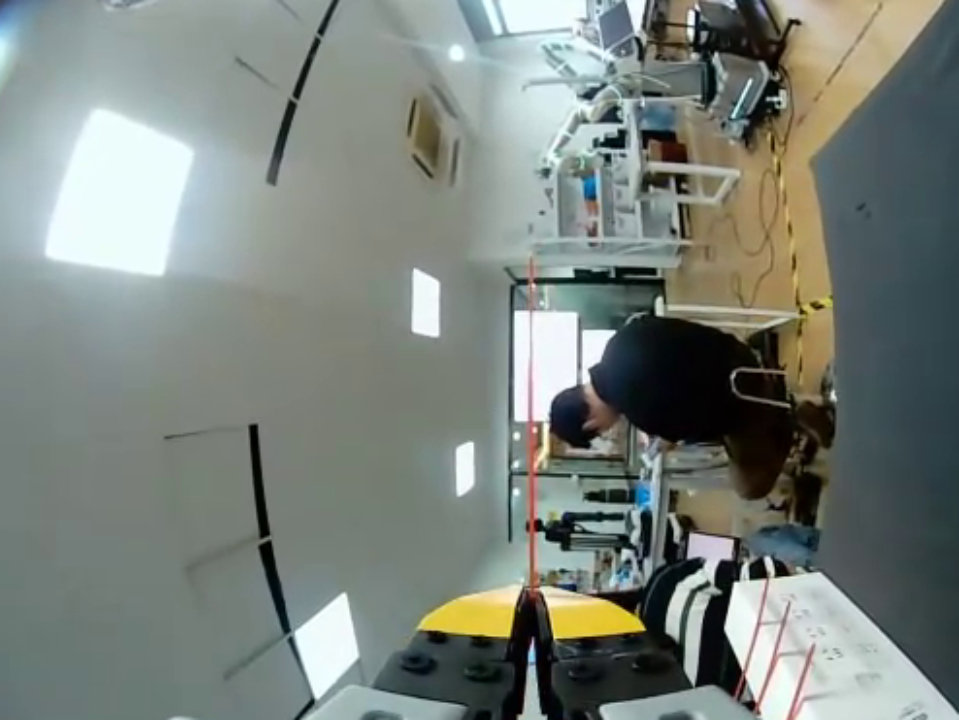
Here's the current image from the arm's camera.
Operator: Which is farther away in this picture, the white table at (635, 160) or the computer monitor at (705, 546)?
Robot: The white table.
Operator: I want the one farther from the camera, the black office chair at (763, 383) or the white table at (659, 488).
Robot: The white table.
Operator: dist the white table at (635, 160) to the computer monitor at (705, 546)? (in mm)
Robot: 2488 mm.
